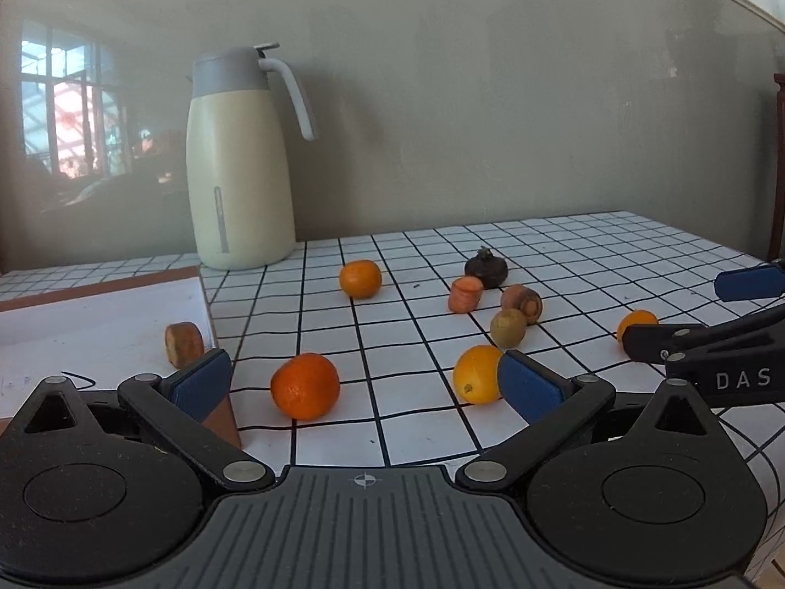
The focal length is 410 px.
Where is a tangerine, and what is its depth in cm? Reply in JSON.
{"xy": [305, 385], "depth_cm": 21.1}
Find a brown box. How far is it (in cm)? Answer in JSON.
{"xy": [63, 308], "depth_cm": 31.1}
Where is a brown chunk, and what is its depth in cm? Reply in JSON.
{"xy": [183, 343], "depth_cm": 27.0}
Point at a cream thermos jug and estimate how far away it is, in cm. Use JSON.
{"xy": [238, 171], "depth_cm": 46.0}
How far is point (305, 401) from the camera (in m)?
0.209
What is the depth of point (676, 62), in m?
0.615
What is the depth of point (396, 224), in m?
0.641
